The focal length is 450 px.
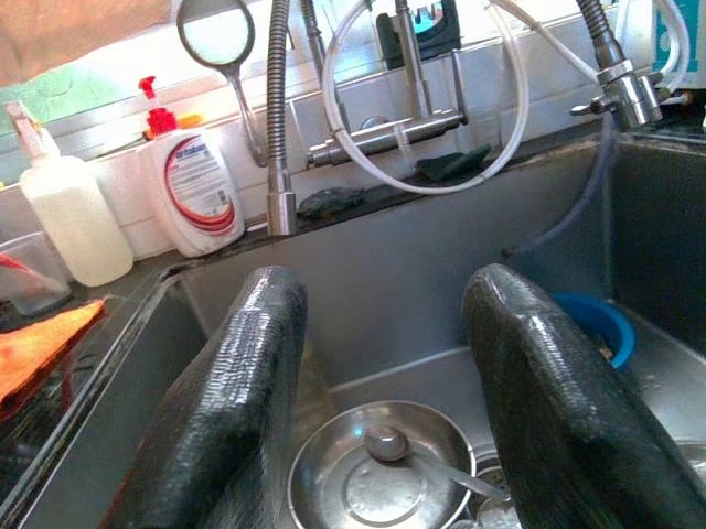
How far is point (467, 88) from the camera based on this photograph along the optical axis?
50.2 centimetres

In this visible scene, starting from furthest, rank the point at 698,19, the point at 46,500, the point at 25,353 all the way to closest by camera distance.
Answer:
the point at 698,19
the point at 25,353
the point at 46,500

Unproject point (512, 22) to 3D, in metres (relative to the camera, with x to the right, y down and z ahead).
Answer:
(0.179, -0.273, 0.490)

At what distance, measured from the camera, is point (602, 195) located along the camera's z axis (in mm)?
512

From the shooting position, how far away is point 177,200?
461 millimetres

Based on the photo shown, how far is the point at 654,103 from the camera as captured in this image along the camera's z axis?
334 millimetres

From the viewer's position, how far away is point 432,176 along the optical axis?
0.498 m

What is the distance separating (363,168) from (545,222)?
0.765ft

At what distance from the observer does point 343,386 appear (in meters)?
0.549

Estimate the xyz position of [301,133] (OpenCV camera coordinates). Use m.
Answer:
(-0.059, -0.146, 0.492)

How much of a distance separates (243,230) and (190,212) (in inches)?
2.48

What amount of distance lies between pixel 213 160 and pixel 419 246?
0.249m

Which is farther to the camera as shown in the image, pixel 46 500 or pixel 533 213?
pixel 533 213

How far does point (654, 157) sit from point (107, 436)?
0.533 m

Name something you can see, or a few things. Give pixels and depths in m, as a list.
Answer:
- lidded dish (382, 478): 0.437 m
- soap bottle (195, 189): 0.467 m

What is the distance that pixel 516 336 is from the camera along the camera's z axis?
2.81 inches

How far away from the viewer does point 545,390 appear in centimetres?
6.2

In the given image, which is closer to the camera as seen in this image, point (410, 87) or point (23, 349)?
point (23, 349)
